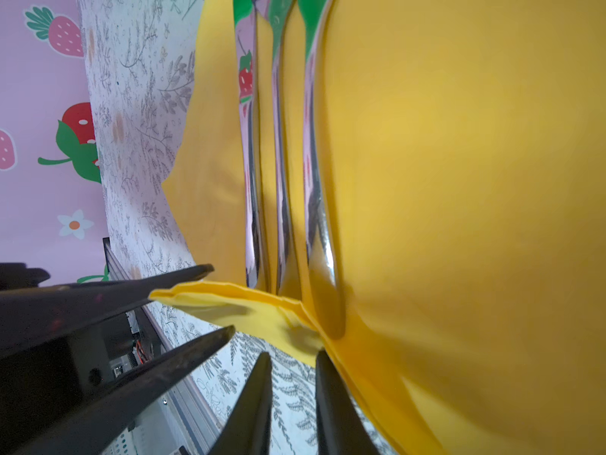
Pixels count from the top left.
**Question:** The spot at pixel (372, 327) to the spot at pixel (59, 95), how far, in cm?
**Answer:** Roughly 71.3cm in a straight line.

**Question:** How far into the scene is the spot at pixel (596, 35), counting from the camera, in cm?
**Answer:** Its depth is about 4.7cm.

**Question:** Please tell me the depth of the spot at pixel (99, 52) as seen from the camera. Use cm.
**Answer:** The spot at pixel (99, 52) sits about 35.6cm away.

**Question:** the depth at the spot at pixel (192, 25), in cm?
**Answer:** Around 15.2cm.

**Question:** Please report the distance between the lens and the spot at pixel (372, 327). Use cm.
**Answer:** 8.9cm from the camera.

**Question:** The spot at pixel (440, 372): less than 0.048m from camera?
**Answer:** no

